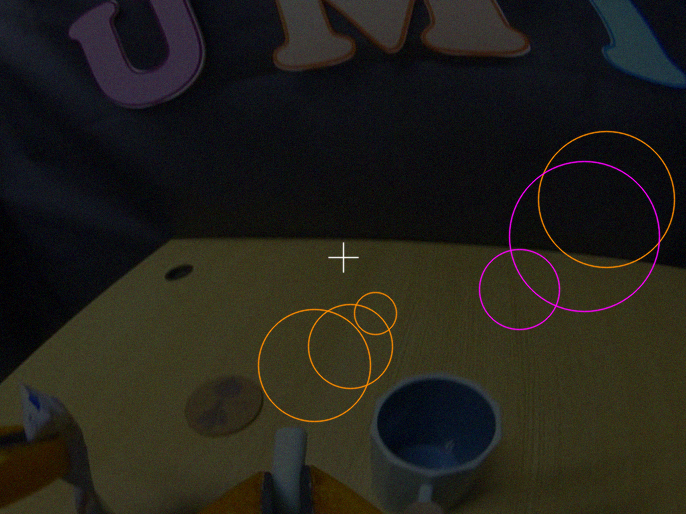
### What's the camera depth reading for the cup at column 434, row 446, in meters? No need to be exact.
0.25 metres

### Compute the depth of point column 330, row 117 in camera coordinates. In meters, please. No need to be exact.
0.52 metres

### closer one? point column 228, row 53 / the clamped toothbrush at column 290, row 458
the clamped toothbrush at column 290, row 458

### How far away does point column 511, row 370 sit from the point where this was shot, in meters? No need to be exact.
0.33 metres

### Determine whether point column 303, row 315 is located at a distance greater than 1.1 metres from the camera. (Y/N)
N

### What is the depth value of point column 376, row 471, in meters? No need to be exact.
0.20 metres

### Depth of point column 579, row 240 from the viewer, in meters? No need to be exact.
0.51 metres

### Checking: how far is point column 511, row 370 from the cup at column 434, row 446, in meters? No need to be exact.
0.13 metres

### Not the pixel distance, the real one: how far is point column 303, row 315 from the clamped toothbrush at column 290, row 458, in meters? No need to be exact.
0.34 metres

